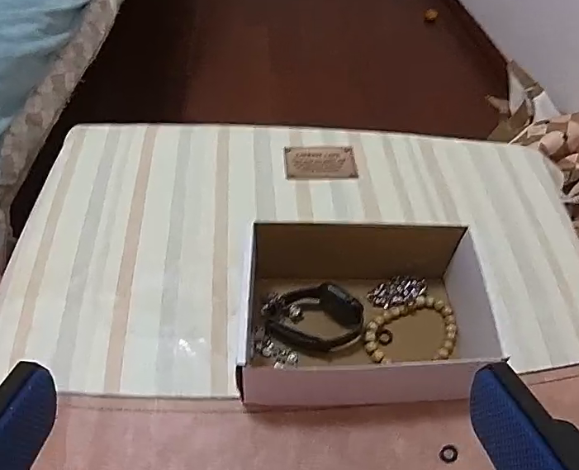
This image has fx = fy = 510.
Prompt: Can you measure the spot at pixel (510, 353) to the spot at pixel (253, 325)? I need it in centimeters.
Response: ~21.7 centimeters

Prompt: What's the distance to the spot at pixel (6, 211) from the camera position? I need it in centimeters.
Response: ~53.6 centimeters

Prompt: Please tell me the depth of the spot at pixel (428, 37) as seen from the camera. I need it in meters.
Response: ~1.655 meters

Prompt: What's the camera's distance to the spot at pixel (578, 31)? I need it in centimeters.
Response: ~104.2 centimeters

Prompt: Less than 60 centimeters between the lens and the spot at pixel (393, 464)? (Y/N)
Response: Y

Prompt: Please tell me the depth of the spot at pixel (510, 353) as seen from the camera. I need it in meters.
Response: ~0.393 meters

